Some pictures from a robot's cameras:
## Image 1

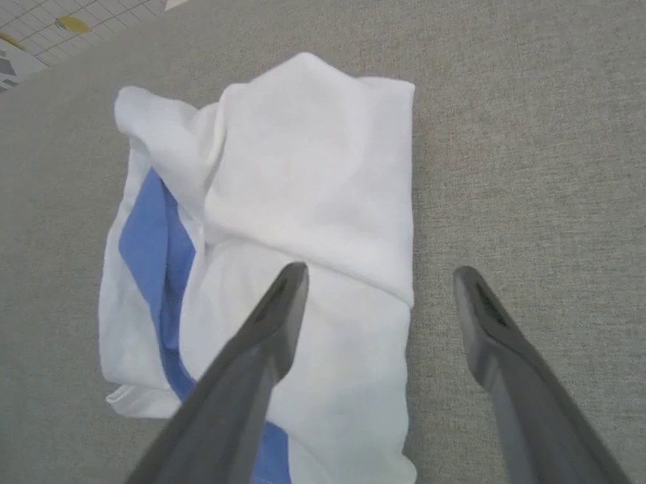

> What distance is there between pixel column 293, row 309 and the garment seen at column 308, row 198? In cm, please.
A straight line from pixel column 293, row 309 to the garment seen at column 308, row 198 would be 6.2 centimeters long.
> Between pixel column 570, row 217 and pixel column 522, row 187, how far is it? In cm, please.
Pixel column 570, row 217 lies at a distance from pixel column 522, row 187 of about 2.5 centimeters.
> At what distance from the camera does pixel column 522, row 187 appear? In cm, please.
The z-distance from the camera to pixel column 522, row 187 is 16.3 centimeters.
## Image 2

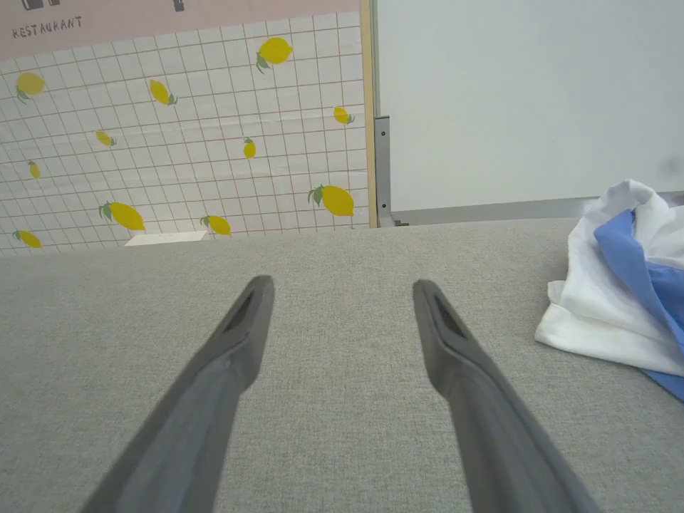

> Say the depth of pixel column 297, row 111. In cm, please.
The range from the camera to pixel column 297, row 111 is 81.6 centimeters.
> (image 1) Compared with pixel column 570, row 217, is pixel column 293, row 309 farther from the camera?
nope
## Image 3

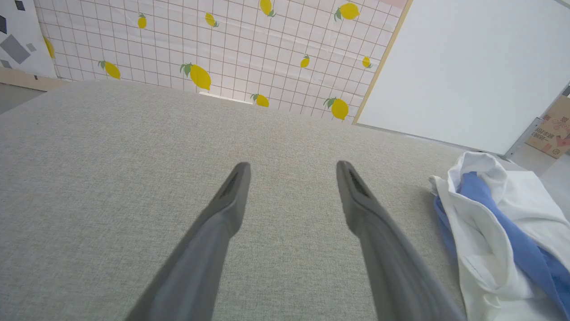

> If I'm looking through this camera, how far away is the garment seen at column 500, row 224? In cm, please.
Along the camera's viewing axis, the garment seen at column 500, row 224 is 20.7 centimeters out.
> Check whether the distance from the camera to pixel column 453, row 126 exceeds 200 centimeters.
nope
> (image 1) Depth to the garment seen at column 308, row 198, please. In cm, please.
The z-distance from the camera to the garment seen at column 308, row 198 is 14.5 centimeters.
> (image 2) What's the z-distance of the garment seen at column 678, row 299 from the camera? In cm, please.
The estimated depth of the garment seen at column 678, row 299 from the camera is 22.3 centimeters.
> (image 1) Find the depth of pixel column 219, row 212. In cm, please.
The camera depth at pixel column 219, row 212 is 16.2 centimeters.
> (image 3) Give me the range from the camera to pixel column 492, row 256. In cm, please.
Pixel column 492, row 256 is at a depth of 19.8 centimeters.
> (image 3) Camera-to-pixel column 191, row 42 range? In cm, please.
Looking through the camera, pixel column 191, row 42 is about 77.9 centimeters away.
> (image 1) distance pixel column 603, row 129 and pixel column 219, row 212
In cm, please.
As the crow flies, pixel column 603, row 129 to pixel column 219, row 212 is 17.5 centimeters.
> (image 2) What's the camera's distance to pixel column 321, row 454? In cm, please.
Pixel column 321, row 454 has a depth from the camera of 19.0 centimeters.
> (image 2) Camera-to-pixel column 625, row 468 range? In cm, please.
Seen from the camera, pixel column 625, row 468 lies at a depth of 17.4 centimeters.
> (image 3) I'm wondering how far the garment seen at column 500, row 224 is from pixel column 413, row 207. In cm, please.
A straight line from pixel column 413, row 207 to the garment seen at column 500, row 224 would be 8.2 centimeters long.
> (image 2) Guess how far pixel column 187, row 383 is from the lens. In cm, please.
The photo places pixel column 187, row 383 at a depth of 7.0 centimeters.
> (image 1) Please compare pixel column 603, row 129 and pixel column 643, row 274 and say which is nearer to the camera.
Looking at pixel column 603, row 129 and pixel column 643, row 274, what sits nearer the lens is pixel column 643, row 274.
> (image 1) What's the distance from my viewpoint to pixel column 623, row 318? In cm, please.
From where the picture was taken, pixel column 623, row 318 is about 13.2 centimeters away.
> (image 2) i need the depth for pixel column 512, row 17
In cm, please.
From the lens, pixel column 512, row 17 is about 85.2 centimeters away.
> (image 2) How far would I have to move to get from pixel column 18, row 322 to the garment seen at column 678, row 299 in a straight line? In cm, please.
The Euclidean distance from pixel column 18, row 322 to the garment seen at column 678, row 299 measures 52.0 centimeters.
